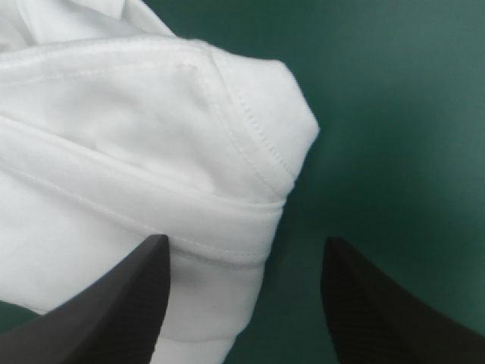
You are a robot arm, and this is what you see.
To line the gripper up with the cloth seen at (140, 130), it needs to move 3.5 cm to the left.
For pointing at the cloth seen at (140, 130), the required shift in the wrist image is up.
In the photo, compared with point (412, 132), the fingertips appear lower.
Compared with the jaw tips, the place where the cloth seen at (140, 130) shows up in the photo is higher.
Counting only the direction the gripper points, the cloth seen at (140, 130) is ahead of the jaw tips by 1.8 cm.
